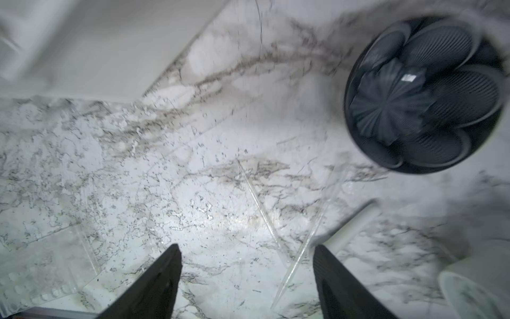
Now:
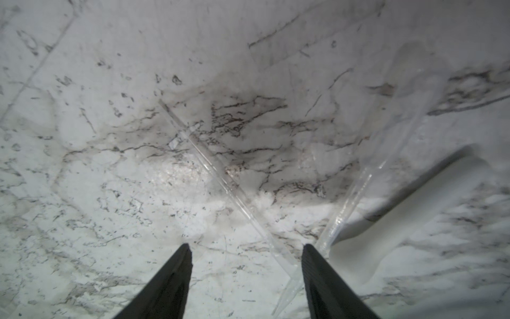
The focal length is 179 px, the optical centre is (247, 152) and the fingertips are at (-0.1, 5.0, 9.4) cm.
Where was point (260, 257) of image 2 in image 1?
[269, 253]
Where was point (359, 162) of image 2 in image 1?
[322, 199]
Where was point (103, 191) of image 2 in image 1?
[195, 196]
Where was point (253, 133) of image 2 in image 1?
[274, 177]
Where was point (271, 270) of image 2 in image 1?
[274, 265]
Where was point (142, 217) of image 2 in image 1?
[209, 214]
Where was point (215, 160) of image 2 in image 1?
[254, 188]
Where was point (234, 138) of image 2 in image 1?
[265, 178]
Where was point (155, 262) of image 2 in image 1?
[206, 247]
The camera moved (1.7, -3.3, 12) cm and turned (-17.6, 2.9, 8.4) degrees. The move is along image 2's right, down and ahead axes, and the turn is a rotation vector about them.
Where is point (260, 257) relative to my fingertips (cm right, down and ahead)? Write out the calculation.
In image 1: (269, 253)
Lens distortion: small
With the camera's turn undone = (269, 253) rotated by (17.6, -2.9, -8.4) degrees = (267, 186)
Parallax in y = 186 - 257 = -71 px
Pixels from centre = 186 - 152 = 34 px
Depth = (focal length × move down - pixels from centre × move ahead) / parallax = (179 × (-3.3) - 34 × 12) / (-71) = (-590.7 - 408) / (-71) = -998.7 / (-71) = 14.1 cm
Right of the camera ≈ 1.0 cm
Down from the camera ≈ 7.7 cm
Offset = (right, down, depth) - fingertips = (1.0, 7.7, 14.1) - (-0.1, 5.0, 9.4) = (1.1, 2.7, 4.7) cm
If I closed now, would that point be between the fingertips? no
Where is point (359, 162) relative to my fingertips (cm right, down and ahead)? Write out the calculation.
In image 1: (322, 199)
Lens distortion: small
With the camera's turn undone = (322, 199) rotated by (17.6, -2.9, -8.4) degrees = (312, 133)
Parallax in x = 312 - 359 = -47 px
Pixels from centre = 312 - 247 = 65 px
Depth = (focal length × move right - pixels from centre × move ahead) / parallax = (179 × 1.7 - 65 × 12) / (-47) = (304.3 - 780) / (-47) = -475.7 / (-47) = 10.1 cm
Right of the camera = (x - centre x) × depth / focal length = (359 - 247) × 10.1 / 179 = 6.3 cm
Down from the camera = (y - centre y) × depth / focal length = (162 - 152) × 10.1 / 179 = 0.6 cm
Offset = (right, down, depth) - fingertips = (6.3, 0.6, 10.1) - (-0.1, 5.0, 9.4) = (6.4, -4.4, 0.7) cm
If I closed now, would that point be between the fingertips? no
